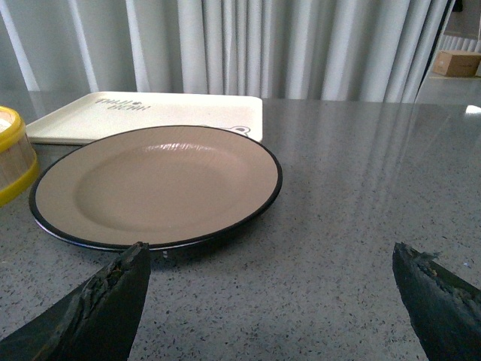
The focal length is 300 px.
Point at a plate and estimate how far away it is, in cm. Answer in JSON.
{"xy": [151, 184], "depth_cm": 32.0}
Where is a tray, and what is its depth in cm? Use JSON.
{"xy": [142, 115], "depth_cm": 57.9}
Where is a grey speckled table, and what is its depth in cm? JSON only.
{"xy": [361, 188], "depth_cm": 36.1}
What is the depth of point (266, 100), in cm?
69.0
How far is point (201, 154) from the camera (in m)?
0.360
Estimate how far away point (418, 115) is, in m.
0.609
